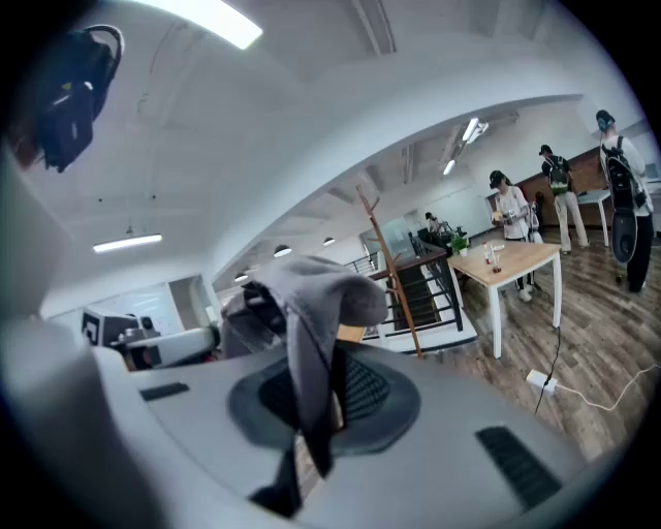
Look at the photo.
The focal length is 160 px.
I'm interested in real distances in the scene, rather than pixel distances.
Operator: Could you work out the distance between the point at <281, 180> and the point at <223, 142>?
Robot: 108 centimeters
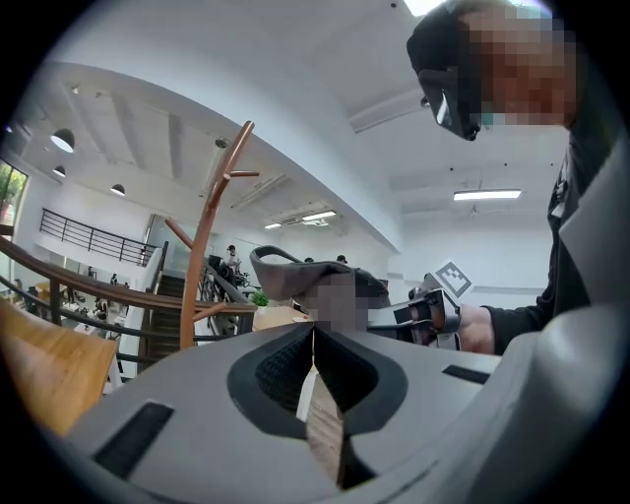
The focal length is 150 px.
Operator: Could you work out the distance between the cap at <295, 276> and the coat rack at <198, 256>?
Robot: 28 centimeters
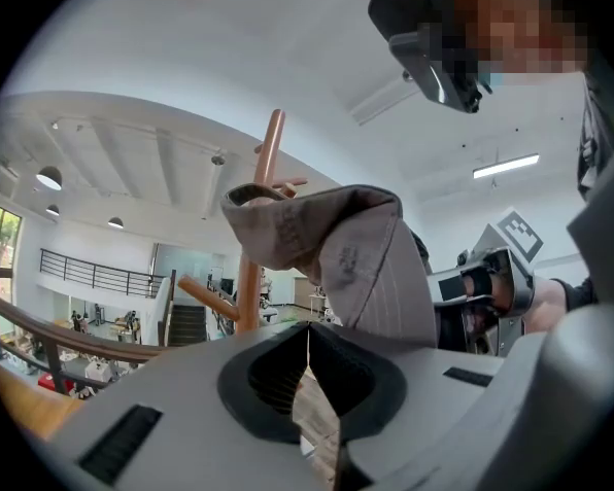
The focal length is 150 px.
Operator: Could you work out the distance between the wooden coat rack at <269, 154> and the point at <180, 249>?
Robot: 726 centimeters
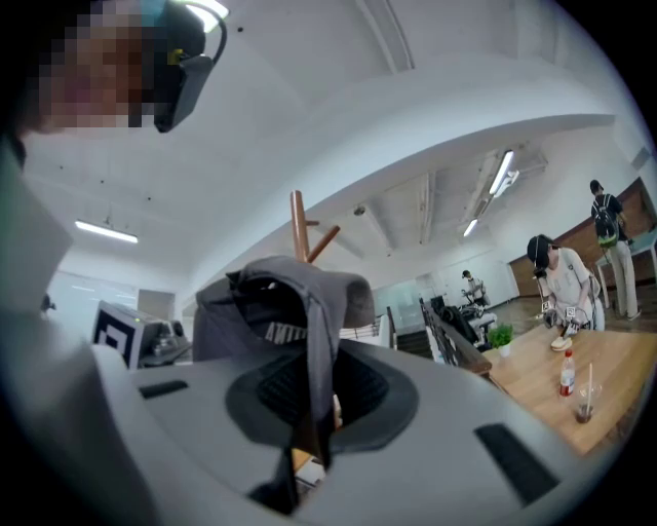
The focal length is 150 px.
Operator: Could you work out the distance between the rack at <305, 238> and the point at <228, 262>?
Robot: 190 centimeters
